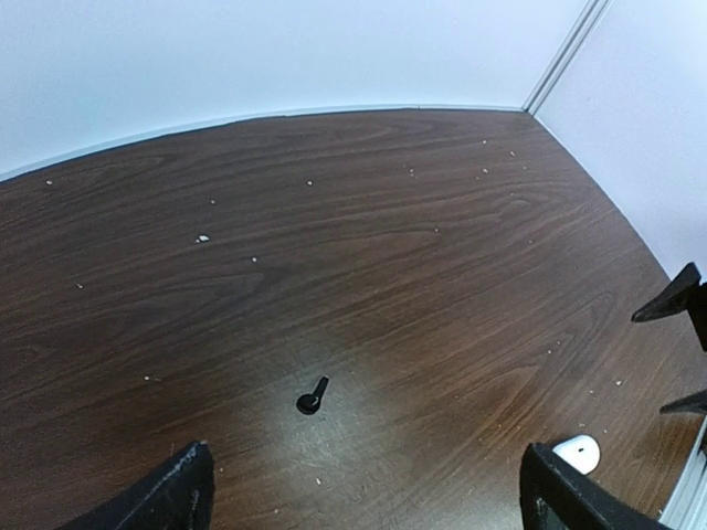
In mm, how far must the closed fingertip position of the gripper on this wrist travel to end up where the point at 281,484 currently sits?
184

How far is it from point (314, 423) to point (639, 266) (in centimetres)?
61.2

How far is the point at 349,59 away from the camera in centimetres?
46.5

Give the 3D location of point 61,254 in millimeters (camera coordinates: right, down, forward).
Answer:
(-287, -21, 274)

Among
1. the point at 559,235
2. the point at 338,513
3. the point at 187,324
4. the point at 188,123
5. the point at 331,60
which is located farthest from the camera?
the point at 559,235

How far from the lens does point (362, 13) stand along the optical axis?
41.0 centimetres

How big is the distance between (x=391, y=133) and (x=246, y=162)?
0.727 feet

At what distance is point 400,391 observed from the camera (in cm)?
30.4

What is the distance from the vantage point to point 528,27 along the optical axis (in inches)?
21.81

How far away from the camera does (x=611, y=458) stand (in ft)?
1.044

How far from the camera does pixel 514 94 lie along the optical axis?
72.0 centimetres

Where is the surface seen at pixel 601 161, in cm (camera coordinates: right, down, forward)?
(52.4, -25.2, 67.8)

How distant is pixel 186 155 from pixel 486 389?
40.9cm

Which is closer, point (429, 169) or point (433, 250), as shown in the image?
point (433, 250)

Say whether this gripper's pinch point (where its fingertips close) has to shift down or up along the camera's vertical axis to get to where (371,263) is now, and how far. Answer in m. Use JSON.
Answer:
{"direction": "up", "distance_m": 0.066}

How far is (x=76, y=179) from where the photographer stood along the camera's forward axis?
12.69 inches

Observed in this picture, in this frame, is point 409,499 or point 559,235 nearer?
point 409,499

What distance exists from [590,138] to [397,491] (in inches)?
31.43

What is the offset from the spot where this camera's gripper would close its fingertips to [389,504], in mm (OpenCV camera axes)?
(19, 122, 156)

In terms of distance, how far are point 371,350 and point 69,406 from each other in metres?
0.259

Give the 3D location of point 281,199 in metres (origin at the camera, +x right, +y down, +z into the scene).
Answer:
(-0.087, -0.082, 0.383)

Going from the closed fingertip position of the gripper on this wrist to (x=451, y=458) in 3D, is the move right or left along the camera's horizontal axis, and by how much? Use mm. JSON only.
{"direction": "right", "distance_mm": 73}

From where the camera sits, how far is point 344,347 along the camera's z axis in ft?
1.024

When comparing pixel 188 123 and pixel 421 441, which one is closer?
pixel 421 441

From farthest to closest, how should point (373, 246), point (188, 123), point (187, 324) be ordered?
point (188, 123), point (373, 246), point (187, 324)

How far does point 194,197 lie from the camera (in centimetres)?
35.3

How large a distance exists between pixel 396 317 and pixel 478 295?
0.106 meters
